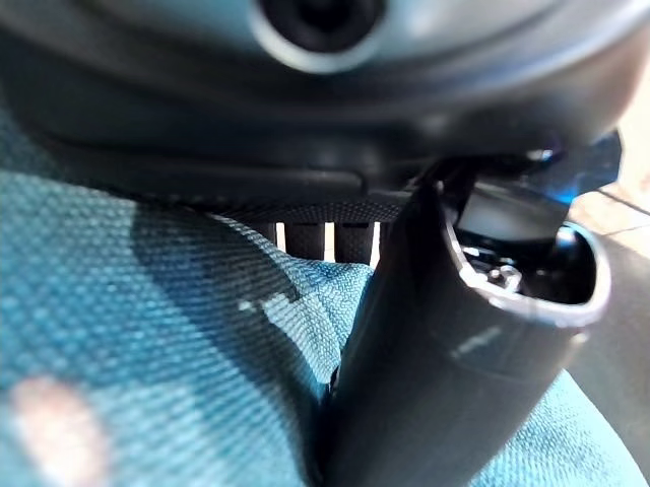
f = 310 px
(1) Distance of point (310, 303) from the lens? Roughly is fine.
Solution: roughly 10 cm
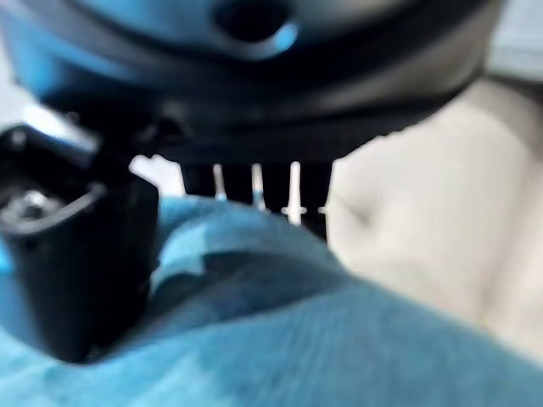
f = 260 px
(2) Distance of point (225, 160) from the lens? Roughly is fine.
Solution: roughly 8 cm
